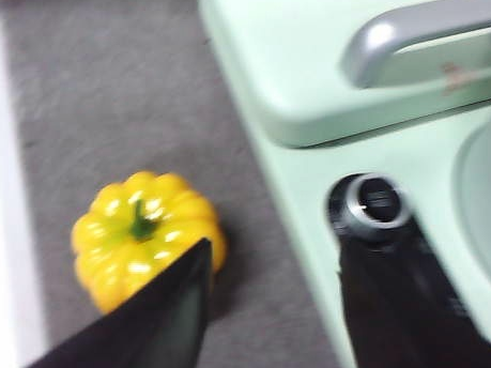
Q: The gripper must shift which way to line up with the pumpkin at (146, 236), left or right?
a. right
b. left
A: b
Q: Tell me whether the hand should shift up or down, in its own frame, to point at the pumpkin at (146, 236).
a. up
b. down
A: b
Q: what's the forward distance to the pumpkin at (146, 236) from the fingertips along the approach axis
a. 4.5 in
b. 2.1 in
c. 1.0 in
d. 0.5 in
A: a
